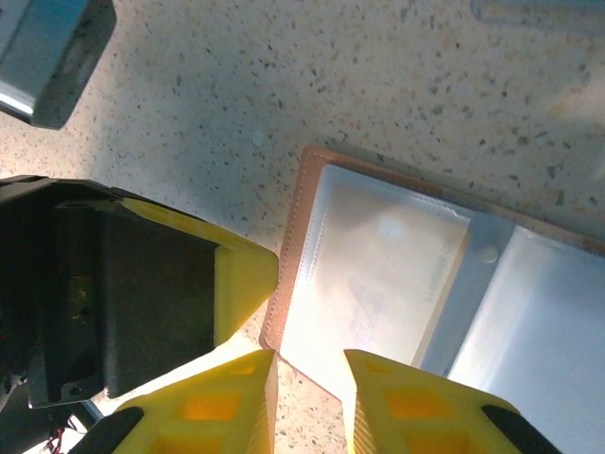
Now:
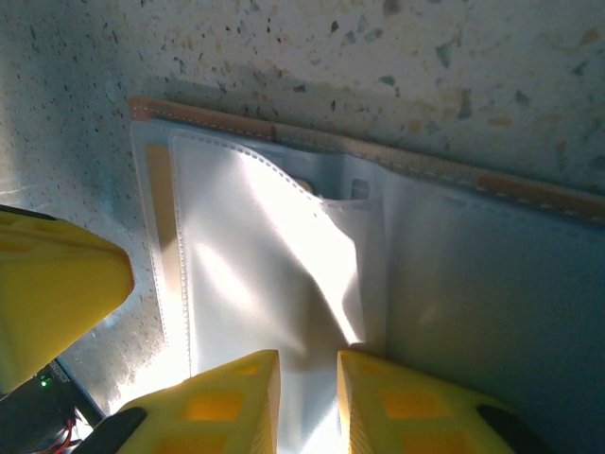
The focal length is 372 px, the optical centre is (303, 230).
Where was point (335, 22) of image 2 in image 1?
[483, 140]
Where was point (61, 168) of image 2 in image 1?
[162, 186]
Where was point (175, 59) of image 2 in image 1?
[340, 131]
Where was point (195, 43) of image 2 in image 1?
[363, 126]
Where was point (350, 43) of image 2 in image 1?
[491, 153]
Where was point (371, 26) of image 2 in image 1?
[508, 147]
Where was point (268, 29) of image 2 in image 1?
[431, 132]
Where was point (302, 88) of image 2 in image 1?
[450, 170]
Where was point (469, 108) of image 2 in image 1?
[562, 200]
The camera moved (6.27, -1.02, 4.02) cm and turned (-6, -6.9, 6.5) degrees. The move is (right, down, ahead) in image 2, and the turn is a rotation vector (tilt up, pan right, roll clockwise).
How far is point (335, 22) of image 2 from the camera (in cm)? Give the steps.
In image 1: (483, 140)
Lens distortion: small
Without the rotation = (483, 140) rotated by (6, 6.9, -6.5) degrees = (535, 65)
Disparity in x = 535 − 335 = 200 px
Pixels from centre = 535 − 303 = 232 px
Depth = (focal length × move right − pixels from centre × move ahead) ÷ disparity = (372 × 6.27 − 232 × 4.02) ÷ 200 = (2332.44 − 932.64) ÷ 200 = 1399.8 ÷ 200 = 7.0 cm
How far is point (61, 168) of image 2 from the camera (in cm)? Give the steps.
In image 1: (162, 186)
Lens distortion: small
Without the rotation = (162, 186) rotated by (6, 6.9, -6.5) degrees = (203, 162)
Disparity in x = 203 − 61 = 142 px
Pixels from centre = 203 − 303 = -100 px
Depth = (focal length × move right − pixels from centre × move ahead) ÷ disparity = (372 × 6.27 − (-100) × 4.02) ÷ 142 = (2332.44 − (-402)) ÷ 142 = 2734.44 ÷ 142 = 19.3 cm
